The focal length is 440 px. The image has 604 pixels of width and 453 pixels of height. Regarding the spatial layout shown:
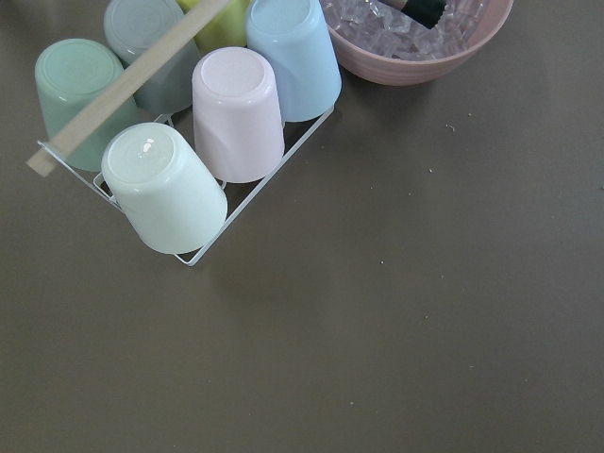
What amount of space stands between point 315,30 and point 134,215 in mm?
183

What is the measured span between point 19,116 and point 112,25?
23.0cm

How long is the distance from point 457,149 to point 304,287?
0.217 meters

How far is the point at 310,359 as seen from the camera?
0.410m

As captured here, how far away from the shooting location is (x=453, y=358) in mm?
412

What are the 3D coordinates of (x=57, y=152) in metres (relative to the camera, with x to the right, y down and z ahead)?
(-0.153, -0.048, 0.274)

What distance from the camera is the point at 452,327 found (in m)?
0.419

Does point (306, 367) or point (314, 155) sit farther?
point (314, 155)

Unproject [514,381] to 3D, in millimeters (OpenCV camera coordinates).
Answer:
(197, 142, 408)

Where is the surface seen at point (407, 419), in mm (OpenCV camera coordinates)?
(95, 173, 399)

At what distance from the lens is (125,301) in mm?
421

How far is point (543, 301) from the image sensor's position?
42.6 centimetres

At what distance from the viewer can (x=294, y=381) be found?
40.6 centimetres

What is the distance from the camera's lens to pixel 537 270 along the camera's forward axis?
0.433 metres

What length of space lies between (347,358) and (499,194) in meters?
0.228

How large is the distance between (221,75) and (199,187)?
0.078 m

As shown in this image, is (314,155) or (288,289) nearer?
(288,289)

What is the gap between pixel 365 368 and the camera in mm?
409

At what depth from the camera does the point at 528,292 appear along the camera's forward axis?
0.428 metres

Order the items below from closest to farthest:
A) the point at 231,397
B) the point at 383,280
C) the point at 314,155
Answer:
the point at 231,397, the point at 383,280, the point at 314,155

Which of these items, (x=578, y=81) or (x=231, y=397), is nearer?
(x=231, y=397)

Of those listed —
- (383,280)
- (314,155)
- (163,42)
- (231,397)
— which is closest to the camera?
(163,42)

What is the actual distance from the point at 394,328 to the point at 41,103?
34.7 cm
